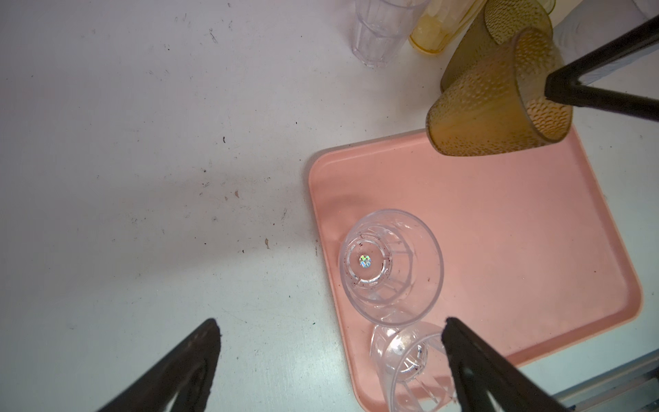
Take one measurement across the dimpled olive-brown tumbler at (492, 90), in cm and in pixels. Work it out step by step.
True span ≈ 6.7 cm
Edges: (486, 56), (505, 152)
Span in pixels = √((505 − 486)² + (152 − 56)²) = 98 px
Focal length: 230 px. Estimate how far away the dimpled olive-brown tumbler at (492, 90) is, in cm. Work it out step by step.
Distance from the camera = focal length × true span / span in pixels = 230 × 6.7 / 98 = 15.7 cm
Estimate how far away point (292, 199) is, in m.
0.27
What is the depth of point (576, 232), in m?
0.30
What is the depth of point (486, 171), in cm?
30.3
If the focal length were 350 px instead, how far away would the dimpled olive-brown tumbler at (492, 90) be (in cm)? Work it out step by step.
Distance from the camera = focal length × true span / span in pixels = 350 × 6.7 / 98 = 23.9 cm
